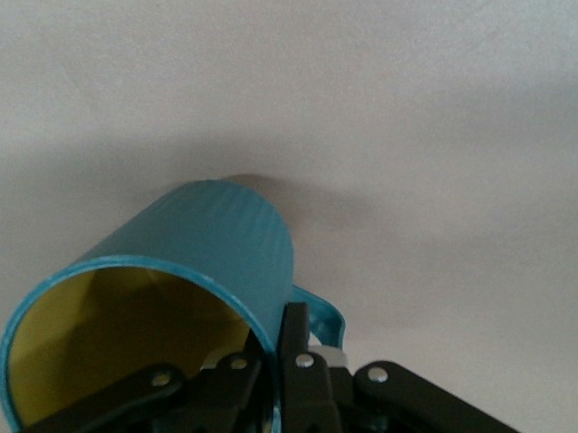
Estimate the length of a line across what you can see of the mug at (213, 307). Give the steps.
Physical size ≈ 12.2 cm
Endpoints: (19, 304), (336, 309)
Size in pixels = √((336 - 19)² + (309 - 304)²) = 317 px
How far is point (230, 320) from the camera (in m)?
0.215
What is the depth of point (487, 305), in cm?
23.3
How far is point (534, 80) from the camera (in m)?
0.210
